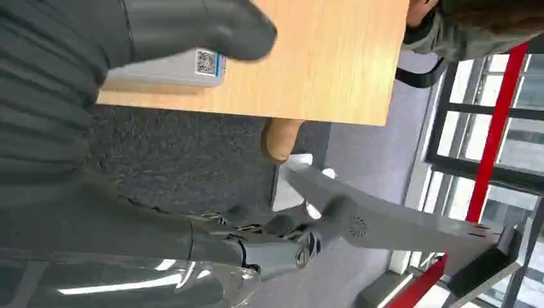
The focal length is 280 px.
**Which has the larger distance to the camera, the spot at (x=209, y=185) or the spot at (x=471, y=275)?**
the spot at (x=209, y=185)

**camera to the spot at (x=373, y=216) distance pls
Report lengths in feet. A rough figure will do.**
approximately 4 ft

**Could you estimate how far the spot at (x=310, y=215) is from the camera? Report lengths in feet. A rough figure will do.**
approximately 6 ft

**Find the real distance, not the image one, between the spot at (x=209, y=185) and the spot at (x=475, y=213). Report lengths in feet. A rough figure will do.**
approximately 4 ft

